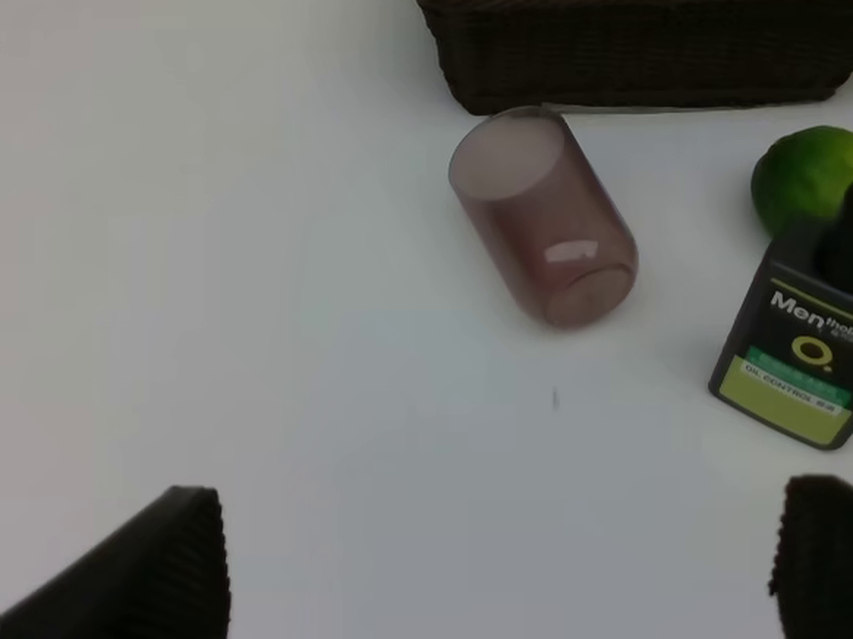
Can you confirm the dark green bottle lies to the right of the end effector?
yes
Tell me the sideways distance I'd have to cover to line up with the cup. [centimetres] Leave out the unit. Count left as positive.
-2.9
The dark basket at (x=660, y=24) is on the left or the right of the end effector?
right
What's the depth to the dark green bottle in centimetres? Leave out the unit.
34.1
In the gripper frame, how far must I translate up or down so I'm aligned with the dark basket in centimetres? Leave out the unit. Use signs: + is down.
-2.2
